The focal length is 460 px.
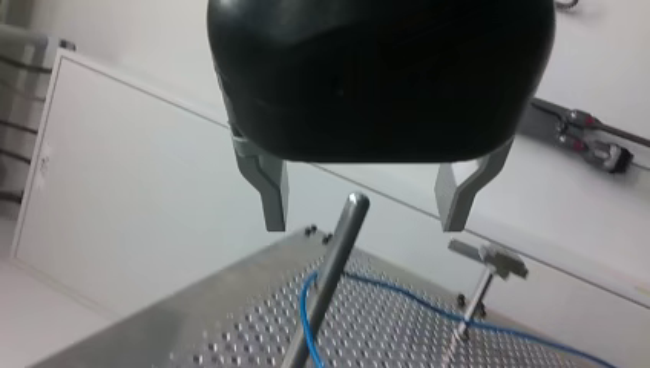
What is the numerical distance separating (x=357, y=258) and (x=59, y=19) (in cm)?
157.5

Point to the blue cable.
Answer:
[403, 293]

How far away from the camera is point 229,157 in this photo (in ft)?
4.160

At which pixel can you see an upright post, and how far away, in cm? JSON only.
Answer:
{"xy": [334, 269], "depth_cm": 23.1}

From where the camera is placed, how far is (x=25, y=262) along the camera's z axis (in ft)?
4.972

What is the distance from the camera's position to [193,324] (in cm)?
36.0

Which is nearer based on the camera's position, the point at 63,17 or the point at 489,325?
the point at 489,325

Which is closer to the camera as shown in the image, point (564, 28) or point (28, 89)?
point (564, 28)

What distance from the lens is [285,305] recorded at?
44.4 centimetres

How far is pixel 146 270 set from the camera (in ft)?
4.569

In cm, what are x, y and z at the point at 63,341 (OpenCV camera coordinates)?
(-73.7, 39.4, 129.1)

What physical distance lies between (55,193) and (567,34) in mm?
1562

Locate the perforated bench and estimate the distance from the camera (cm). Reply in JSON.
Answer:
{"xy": [232, 325], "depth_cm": 37.6}

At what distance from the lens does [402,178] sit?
1321 mm

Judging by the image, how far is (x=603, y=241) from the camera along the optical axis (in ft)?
4.069

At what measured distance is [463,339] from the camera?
53.4 centimetres

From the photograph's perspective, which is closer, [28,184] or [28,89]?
[28,184]

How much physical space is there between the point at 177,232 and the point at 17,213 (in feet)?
2.720

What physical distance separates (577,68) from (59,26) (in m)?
1.695

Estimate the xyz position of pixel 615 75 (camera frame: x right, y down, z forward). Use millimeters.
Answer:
(757, -326, 1239)
